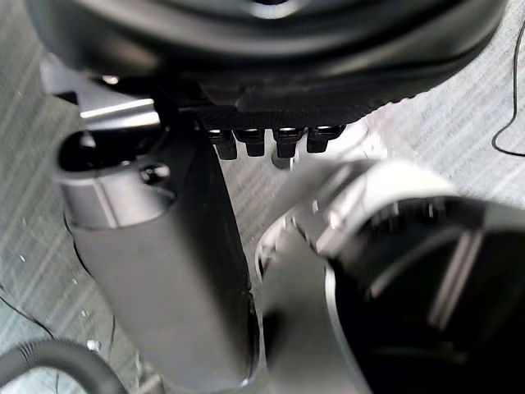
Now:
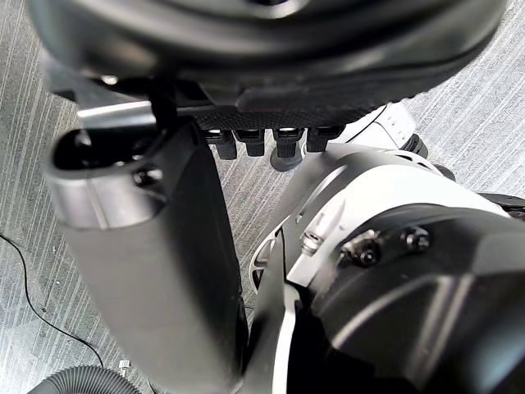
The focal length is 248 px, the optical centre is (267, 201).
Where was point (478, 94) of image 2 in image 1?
[470, 122]
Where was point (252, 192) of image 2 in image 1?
[248, 185]
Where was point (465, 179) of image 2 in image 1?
hidden
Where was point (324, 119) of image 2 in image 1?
on the gripper
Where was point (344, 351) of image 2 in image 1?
moved
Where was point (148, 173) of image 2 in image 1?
on the gripper
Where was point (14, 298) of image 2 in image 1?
out of view
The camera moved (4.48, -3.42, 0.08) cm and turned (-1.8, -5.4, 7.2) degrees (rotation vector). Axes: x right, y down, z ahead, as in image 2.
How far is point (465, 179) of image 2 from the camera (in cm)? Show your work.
Match in image 1: hidden, so can't triangulate
Estimated depth ≈ 55.1 cm
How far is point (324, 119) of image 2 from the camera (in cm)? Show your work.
Match in image 1: it moves with the camera, so can't triangulate
Estimated depth ≈ 8.6 cm
